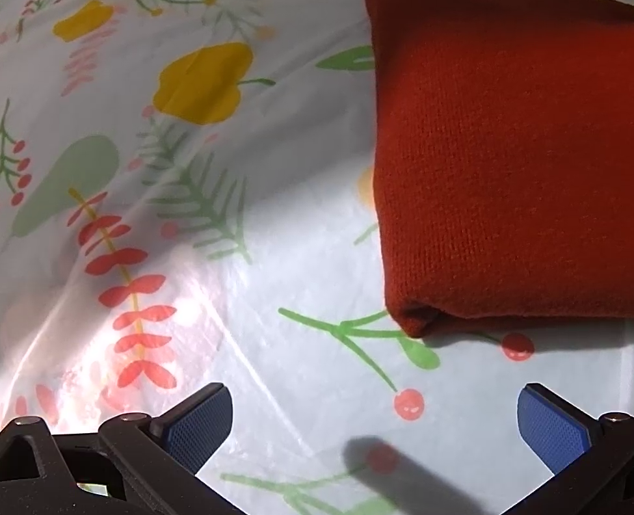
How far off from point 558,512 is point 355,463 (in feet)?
0.422

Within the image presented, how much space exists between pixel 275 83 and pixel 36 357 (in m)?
0.208

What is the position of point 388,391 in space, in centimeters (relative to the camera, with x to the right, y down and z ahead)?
(2.8, 5.5, 19.1)

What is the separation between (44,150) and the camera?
0.952ft

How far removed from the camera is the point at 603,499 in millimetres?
64

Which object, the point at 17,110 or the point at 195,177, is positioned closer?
the point at 195,177

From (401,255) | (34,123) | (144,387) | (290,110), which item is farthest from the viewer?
(34,123)

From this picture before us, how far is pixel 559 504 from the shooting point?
6.1 cm

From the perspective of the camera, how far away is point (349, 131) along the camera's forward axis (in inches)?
10.25

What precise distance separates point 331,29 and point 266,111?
86 mm

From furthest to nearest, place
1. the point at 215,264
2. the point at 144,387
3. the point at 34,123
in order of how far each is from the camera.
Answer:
the point at 34,123 > the point at 215,264 > the point at 144,387

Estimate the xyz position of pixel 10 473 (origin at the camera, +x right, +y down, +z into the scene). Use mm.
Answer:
(-63, 42, 76)

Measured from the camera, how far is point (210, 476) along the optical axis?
0.182 meters

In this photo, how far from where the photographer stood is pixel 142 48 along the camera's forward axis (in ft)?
1.069

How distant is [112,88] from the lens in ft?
1.012

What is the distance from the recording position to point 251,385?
7.87 inches

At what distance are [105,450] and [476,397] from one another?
147mm

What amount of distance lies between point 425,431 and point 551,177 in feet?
0.373

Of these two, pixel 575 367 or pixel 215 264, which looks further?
pixel 215 264

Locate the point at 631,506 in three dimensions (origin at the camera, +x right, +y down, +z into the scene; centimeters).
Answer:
(4.6, 3.8, 5.5)

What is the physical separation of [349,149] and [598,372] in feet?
0.544

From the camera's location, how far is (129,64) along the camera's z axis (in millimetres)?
319

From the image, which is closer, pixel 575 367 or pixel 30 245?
pixel 575 367
